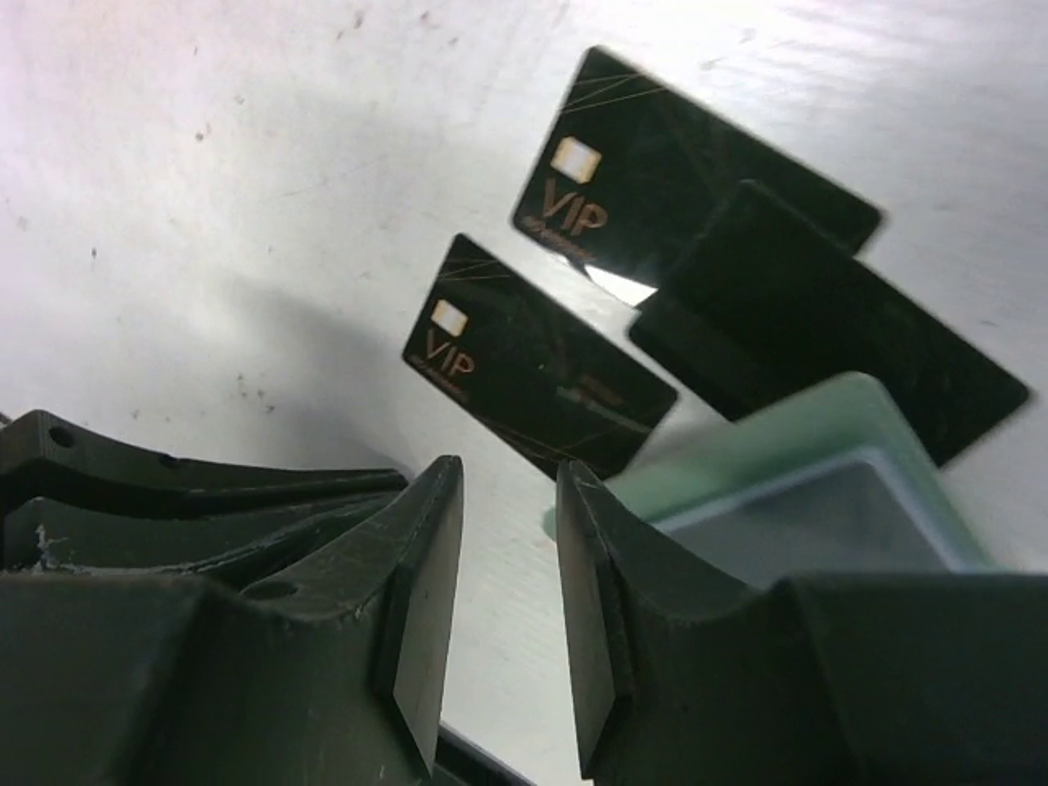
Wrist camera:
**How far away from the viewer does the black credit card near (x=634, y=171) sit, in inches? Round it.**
Roughly 7in from the viewpoint.

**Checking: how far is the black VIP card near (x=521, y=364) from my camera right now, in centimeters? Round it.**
Around 21cm.

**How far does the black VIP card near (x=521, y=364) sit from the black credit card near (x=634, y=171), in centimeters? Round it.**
Roughly 7cm in a straight line.

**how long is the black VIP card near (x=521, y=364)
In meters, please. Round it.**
Roughly 0.08m at its longest.

